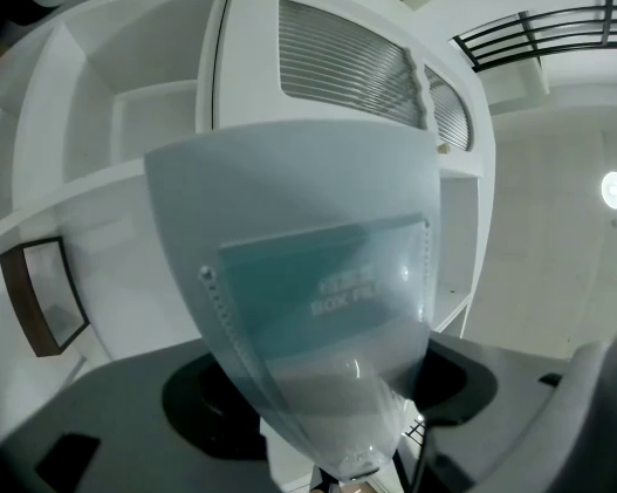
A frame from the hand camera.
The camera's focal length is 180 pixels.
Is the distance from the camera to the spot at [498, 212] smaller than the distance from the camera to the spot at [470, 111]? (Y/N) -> N
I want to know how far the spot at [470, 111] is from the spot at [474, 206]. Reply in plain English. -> Approximately 0.285 m.
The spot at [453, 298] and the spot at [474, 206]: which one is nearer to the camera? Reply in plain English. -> The spot at [474, 206].
